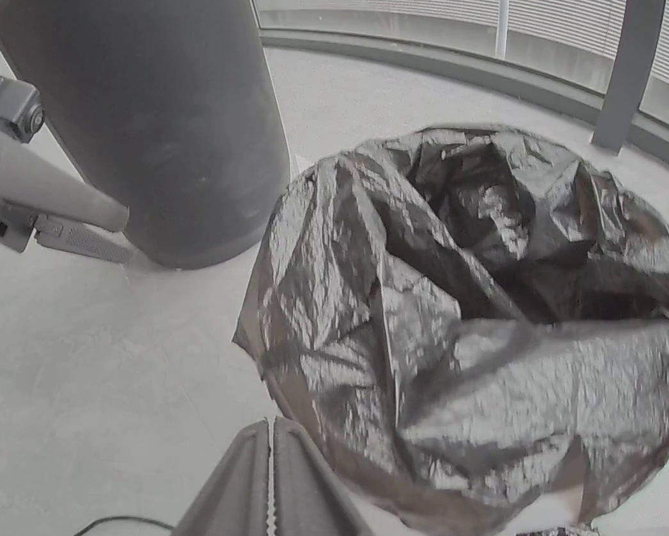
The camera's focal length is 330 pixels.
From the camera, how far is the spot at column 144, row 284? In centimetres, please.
around 47.1 cm
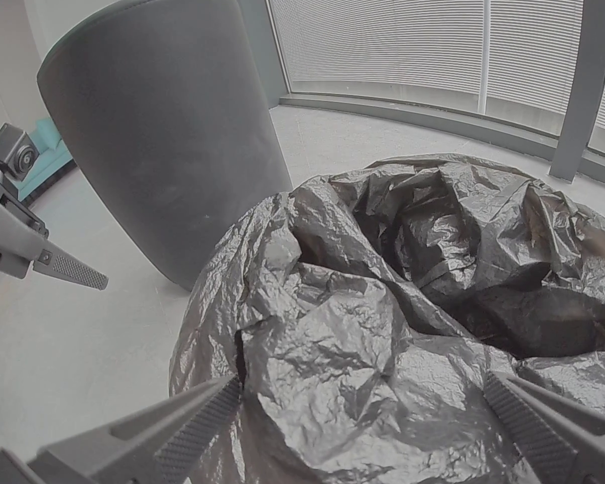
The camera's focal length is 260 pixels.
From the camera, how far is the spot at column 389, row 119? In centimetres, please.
around 88.8 cm
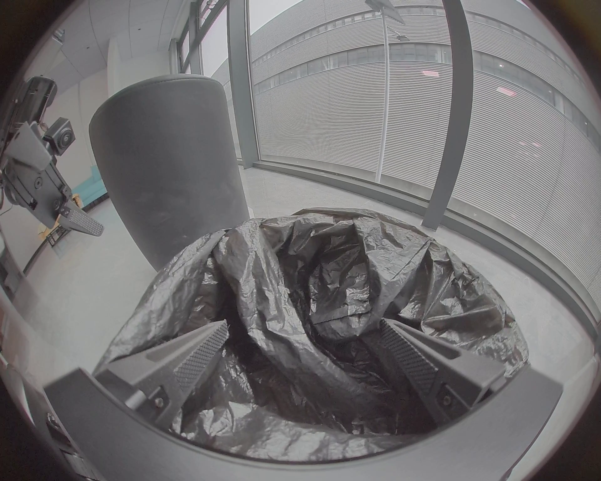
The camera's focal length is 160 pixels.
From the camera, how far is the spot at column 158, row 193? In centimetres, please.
around 21.6 cm
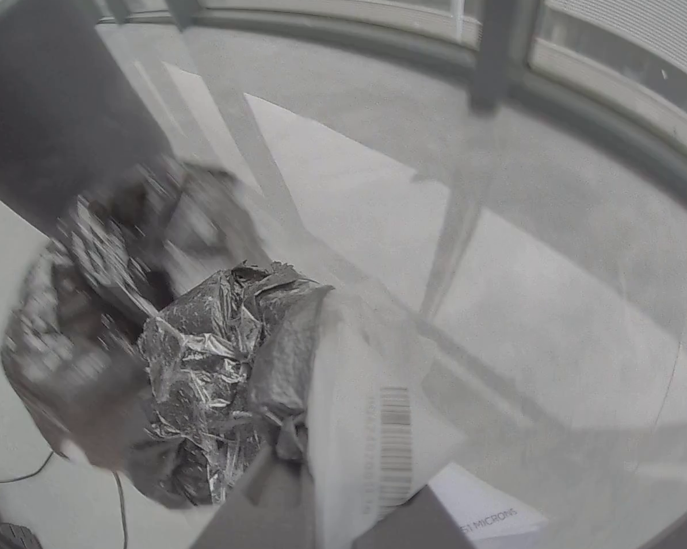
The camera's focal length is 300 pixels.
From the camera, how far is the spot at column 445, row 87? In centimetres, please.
around 55.8 cm
